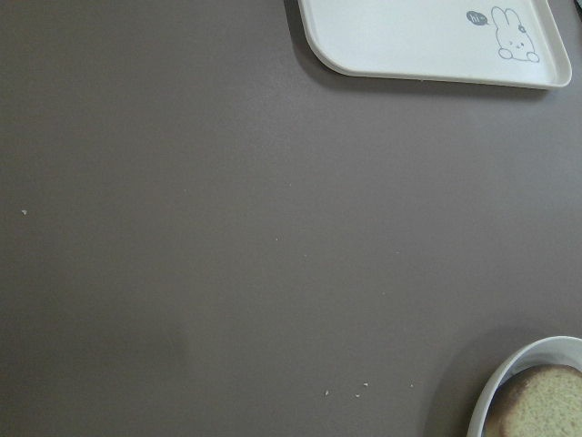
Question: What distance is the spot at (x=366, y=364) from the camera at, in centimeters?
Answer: 27.2 centimeters.

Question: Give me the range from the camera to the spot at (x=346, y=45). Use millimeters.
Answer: About 339 millimeters.

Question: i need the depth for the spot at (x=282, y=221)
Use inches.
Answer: 10.9 inches, roughly.

